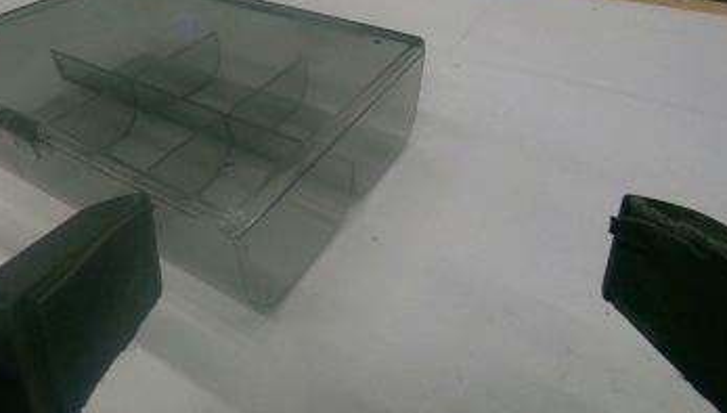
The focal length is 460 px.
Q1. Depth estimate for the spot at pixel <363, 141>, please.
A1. Roughly 6.5in.

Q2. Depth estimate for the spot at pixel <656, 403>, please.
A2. Roughly 5.3in.

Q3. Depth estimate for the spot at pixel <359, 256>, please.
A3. Roughly 6.6in.

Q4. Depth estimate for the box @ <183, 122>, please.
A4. Roughly 8.6in.

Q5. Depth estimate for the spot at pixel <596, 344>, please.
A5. Roughly 5.8in.

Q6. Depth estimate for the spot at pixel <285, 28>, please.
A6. Roughly 8.4in.

